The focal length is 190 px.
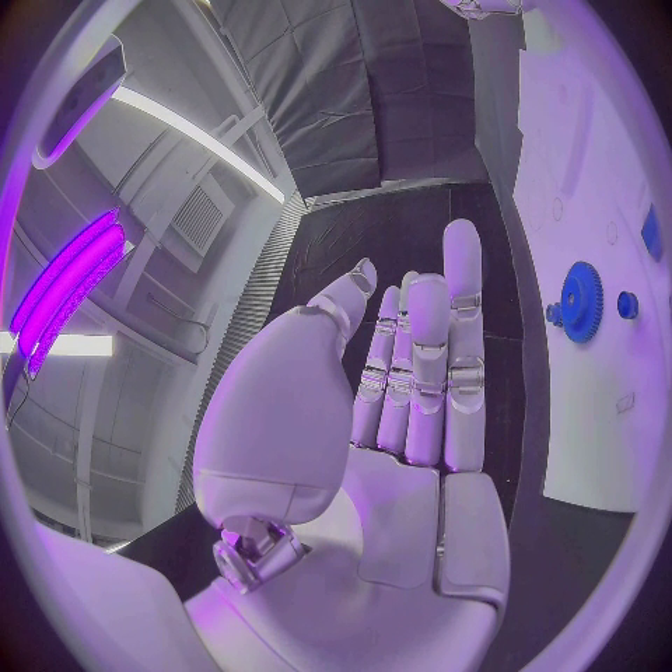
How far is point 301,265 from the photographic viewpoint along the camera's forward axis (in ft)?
3.928

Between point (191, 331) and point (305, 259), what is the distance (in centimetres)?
118.3

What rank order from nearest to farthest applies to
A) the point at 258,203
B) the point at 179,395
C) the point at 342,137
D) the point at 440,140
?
the point at 440,140 → the point at 342,137 → the point at 179,395 → the point at 258,203

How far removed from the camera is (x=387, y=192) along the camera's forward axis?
1137 millimetres

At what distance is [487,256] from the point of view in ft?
2.309

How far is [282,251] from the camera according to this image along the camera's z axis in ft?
4.526

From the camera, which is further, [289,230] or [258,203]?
[258,203]

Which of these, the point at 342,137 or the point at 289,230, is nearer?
the point at 342,137

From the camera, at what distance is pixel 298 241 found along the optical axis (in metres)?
1.325

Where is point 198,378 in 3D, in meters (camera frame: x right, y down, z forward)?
(-1.099, 0.258, 1.222)

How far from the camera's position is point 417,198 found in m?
0.998

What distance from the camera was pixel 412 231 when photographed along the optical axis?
927mm

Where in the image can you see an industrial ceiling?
(182, 184)

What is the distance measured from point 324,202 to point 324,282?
0.744m

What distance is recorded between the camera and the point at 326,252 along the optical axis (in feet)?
3.743

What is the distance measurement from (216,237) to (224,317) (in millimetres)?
798

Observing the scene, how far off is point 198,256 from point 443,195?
2.063 meters

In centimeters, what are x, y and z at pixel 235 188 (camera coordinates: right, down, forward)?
(-120.1, -138.1, 175.4)
